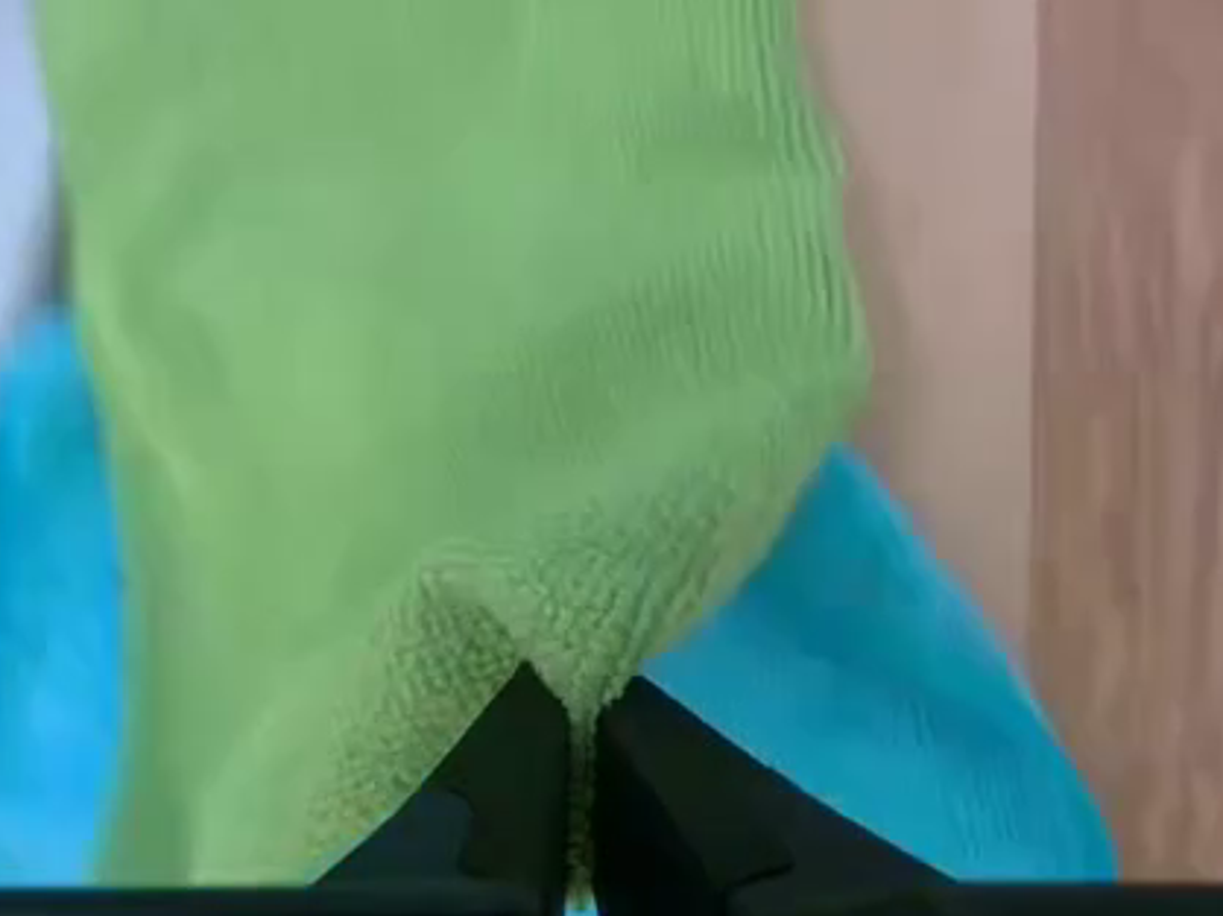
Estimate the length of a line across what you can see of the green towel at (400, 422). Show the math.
Actual span ≈ 15.2 cm
Edge pixels: (107, 444), (863, 388)
Apparent span = sqrt((863 - 107)^2 + (444 - 388)^2) = 758 px
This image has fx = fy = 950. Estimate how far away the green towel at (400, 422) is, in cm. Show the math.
Distance from the camera = focal length * actual span / apparent span = 950 * 15.2 / 758 = 19.1 cm
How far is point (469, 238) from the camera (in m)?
0.180
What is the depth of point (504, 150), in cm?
17.8
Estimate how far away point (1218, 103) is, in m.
0.152
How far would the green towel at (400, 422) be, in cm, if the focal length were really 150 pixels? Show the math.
Distance from the camera = focal length * actual span / apparent span = 150 * 15.2 / 758 = 3.0 cm
